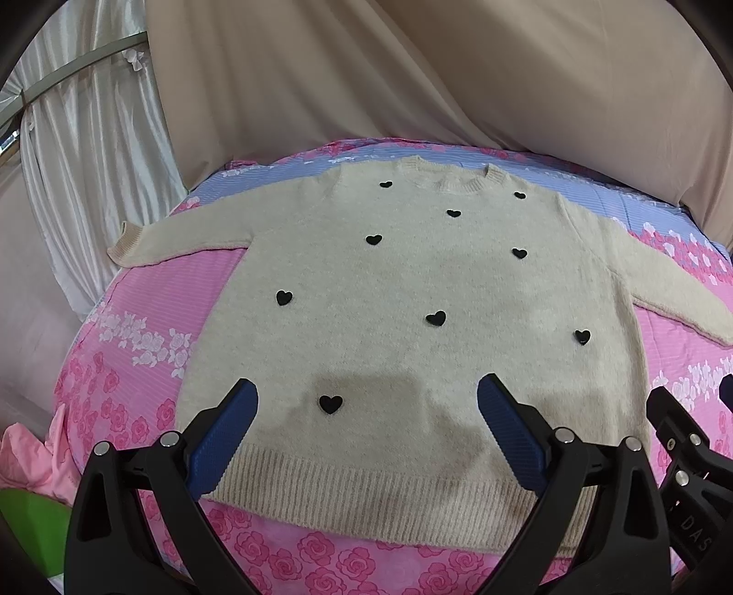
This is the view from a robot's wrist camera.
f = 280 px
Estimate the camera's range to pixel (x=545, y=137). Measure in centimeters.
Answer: It's 42.1 cm away.
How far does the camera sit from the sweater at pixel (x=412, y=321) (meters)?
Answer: Close to 0.271 m.
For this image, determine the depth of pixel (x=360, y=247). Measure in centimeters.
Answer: Depth: 34.3 cm.
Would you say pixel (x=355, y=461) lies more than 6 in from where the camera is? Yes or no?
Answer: yes
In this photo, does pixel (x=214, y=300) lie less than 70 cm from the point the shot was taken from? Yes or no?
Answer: yes
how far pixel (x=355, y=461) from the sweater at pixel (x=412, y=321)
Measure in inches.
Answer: I get 5.6 in.
